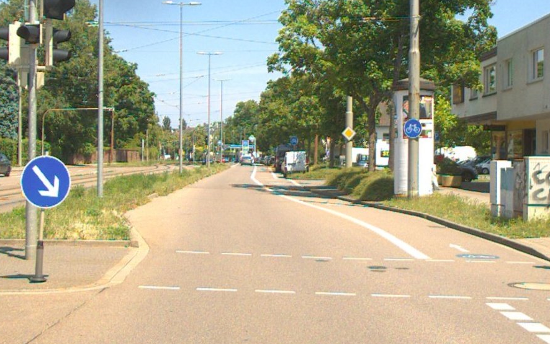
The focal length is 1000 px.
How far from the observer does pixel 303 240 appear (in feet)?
64.4

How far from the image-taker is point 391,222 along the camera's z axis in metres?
26.3

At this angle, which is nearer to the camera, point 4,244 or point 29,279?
point 29,279

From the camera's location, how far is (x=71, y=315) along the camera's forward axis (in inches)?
391

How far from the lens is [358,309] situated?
35.4 feet

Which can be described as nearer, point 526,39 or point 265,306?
point 265,306

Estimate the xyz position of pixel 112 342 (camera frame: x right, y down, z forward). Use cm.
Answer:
(-138, 139, 863)

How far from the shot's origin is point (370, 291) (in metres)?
12.4

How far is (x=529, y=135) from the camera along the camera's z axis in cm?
5173

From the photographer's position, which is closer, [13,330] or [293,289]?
[13,330]

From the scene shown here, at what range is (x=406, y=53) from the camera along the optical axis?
134ft

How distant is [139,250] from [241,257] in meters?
1.71

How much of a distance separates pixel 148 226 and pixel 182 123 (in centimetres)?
3868

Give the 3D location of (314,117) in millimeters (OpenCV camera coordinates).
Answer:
(2957, -3936, 75372)

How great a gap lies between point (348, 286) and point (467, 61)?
1300 inches

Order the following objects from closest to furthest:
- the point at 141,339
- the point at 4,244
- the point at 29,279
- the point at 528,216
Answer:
the point at 141,339, the point at 29,279, the point at 4,244, the point at 528,216

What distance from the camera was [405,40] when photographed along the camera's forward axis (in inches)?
1547

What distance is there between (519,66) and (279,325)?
37327mm

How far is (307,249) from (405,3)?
23171 mm

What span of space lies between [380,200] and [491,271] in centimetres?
2088

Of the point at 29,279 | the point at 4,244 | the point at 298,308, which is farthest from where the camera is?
the point at 4,244

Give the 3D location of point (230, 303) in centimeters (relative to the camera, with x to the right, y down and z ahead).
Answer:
(-48, 137, 1096)

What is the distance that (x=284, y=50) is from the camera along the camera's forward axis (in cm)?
4774
